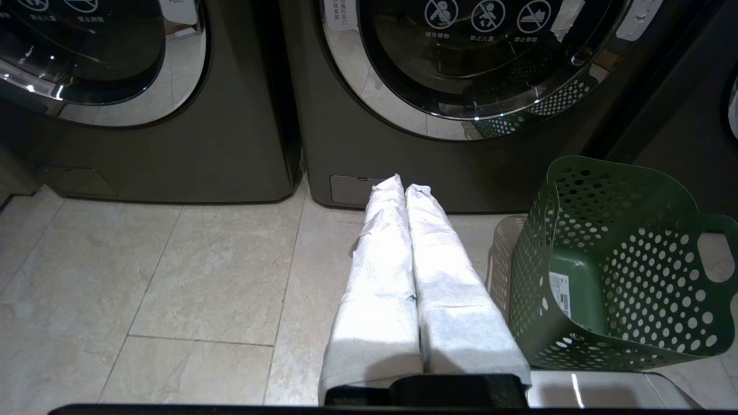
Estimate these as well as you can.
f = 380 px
| more distant: the door located at column 478, row 57 or the basket located at column 622, row 265 | basket |
| far object pixel column 697, row 168 vs pixel column 567, row 20 | pixel column 697, row 168 |
| distance camera to pixel column 342, row 151 (centimetres) | 88 |
